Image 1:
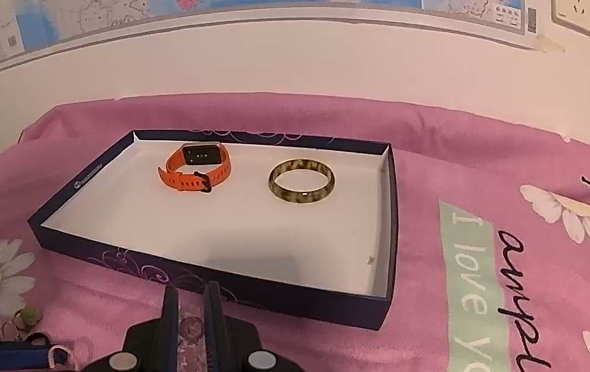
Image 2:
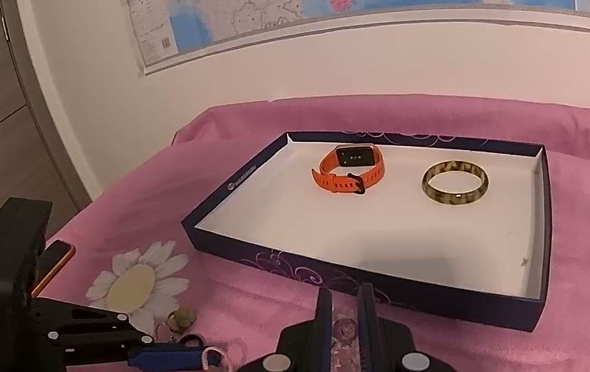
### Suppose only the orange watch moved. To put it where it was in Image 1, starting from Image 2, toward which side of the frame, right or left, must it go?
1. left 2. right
1

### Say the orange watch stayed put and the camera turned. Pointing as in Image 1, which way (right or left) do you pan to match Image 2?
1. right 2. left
2

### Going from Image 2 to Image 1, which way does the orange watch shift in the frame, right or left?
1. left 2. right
1

